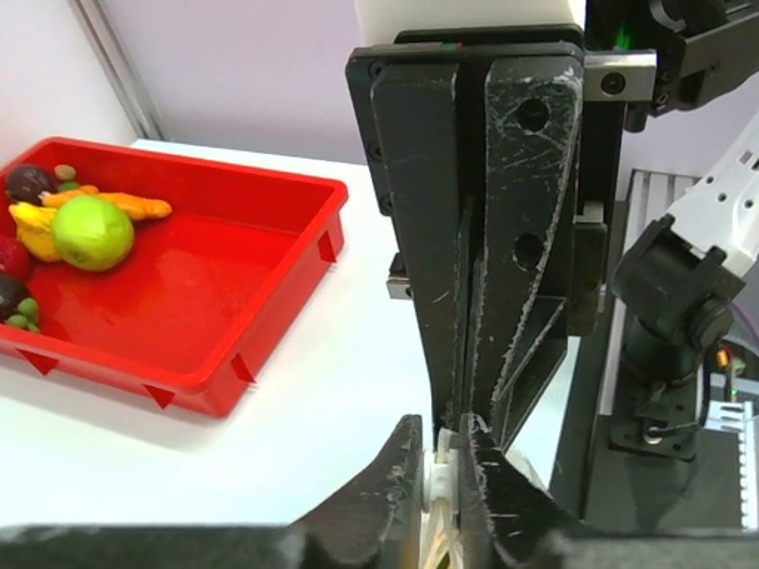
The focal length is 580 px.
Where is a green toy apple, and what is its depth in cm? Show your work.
Position in the image: (92, 228)
Edges: (64, 260), (117, 208)
Size in pixels = √((117 − 64)² + (260 − 208)²) = 74 px
True size ≈ 8.1 cm
Distance = focal length × true size ÷ size in pixels = 580 × 8.1 ÷ 74 = 63.5 cm
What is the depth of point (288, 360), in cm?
57.7
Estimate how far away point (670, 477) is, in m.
0.468
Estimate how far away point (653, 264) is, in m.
0.438
